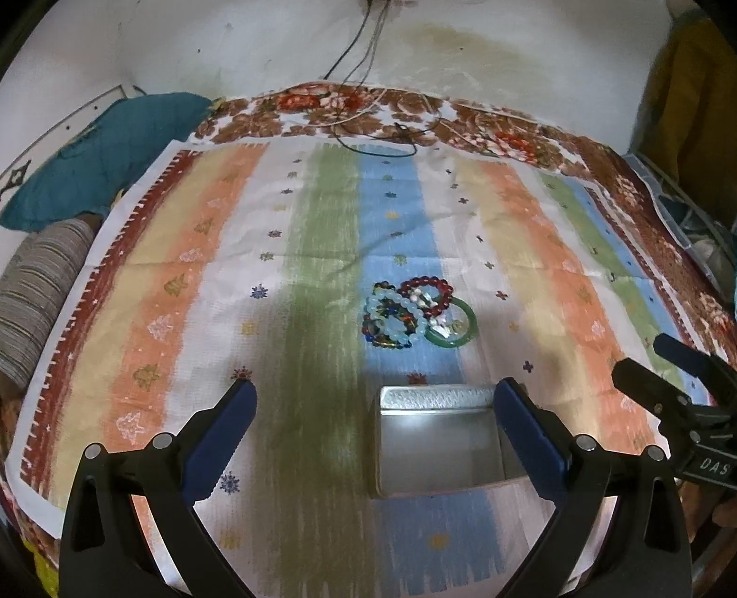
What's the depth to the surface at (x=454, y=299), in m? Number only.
0.368
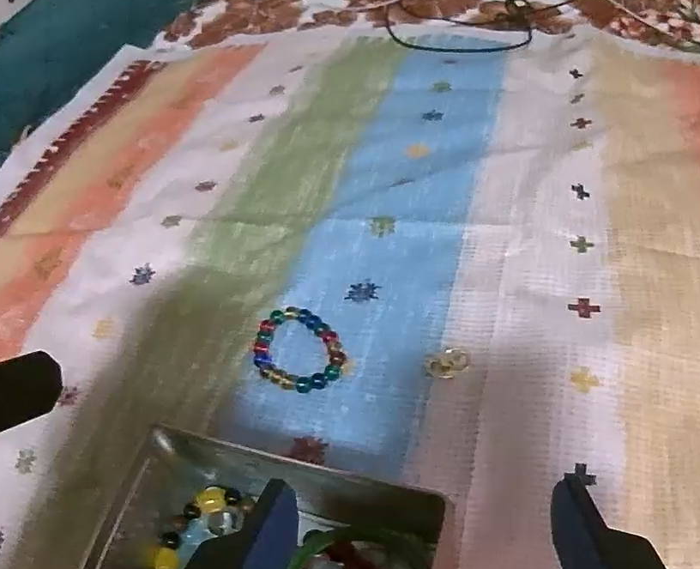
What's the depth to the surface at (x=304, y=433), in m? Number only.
0.280
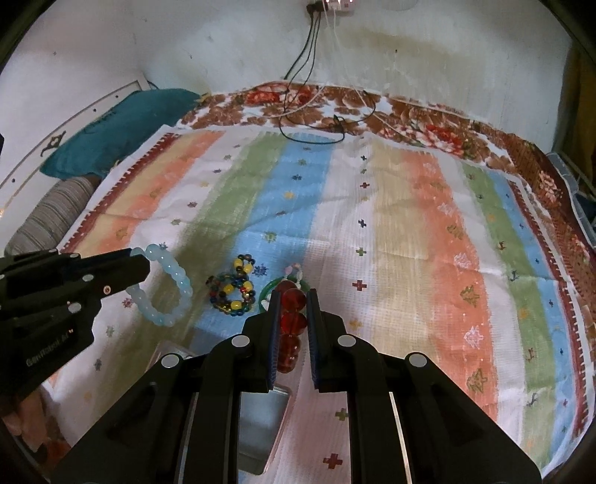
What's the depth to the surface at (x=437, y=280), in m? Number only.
0.297
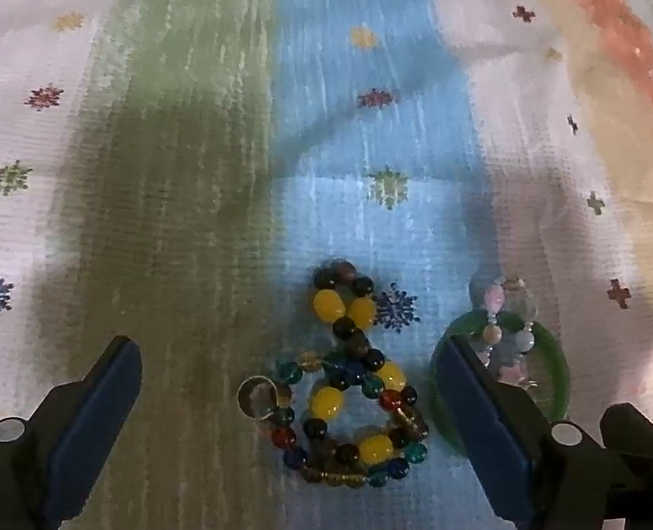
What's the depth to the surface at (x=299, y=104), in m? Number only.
0.226
